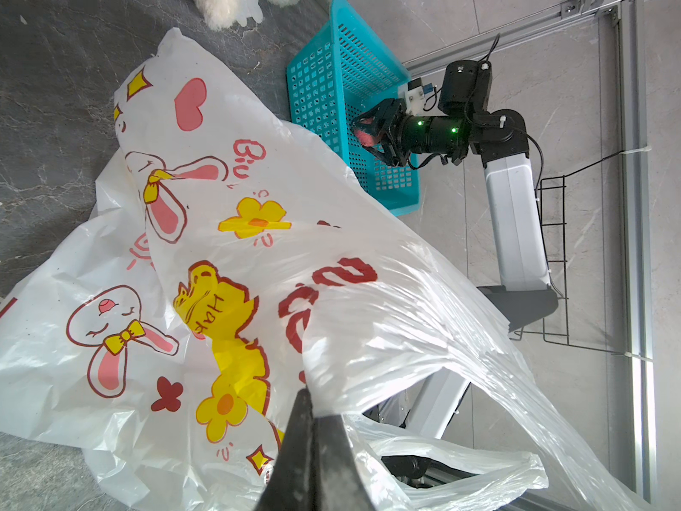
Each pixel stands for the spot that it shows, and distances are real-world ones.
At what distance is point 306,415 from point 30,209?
229 mm

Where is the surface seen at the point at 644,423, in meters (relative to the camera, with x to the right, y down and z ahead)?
(0.602, 0.313, 0.644)

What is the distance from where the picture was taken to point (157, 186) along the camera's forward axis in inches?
5.91

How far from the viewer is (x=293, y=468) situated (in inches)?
2.56

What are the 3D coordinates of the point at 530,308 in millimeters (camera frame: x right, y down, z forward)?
(251, 65, 409)

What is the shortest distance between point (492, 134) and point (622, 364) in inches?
22.83

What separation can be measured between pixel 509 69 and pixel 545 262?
0.518 meters

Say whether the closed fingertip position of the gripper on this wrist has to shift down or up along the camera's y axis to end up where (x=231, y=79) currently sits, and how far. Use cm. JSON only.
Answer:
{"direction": "up", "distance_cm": 14.9}

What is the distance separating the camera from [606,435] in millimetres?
692

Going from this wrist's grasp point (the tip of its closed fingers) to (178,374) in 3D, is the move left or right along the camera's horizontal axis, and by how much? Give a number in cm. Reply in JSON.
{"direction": "left", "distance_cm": 12.3}

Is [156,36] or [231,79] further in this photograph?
[156,36]

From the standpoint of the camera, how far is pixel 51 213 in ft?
0.595

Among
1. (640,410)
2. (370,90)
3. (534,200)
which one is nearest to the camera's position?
(534,200)

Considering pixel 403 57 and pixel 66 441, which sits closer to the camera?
pixel 66 441

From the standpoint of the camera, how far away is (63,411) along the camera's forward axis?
183 millimetres

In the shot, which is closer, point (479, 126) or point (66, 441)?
point (66, 441)

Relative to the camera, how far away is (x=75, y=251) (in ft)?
0.594

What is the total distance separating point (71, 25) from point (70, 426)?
10.71 inches

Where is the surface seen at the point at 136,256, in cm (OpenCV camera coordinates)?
(-16.5, 0.1, 21.7)

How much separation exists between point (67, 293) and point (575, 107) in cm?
89.7

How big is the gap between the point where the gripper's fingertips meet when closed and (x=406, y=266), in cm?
6.1

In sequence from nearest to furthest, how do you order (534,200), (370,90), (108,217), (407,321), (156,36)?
(407,321) < (108,217) < (156,36) < (534,200) < (370,90)

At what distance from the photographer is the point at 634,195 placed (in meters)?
0.608

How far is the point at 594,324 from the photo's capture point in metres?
0.680

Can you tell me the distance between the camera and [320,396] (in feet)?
0.281

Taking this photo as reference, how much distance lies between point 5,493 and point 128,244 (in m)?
0.161

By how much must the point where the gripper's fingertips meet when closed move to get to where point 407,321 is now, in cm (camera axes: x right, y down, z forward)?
(3.2, -2.5, 1.0)
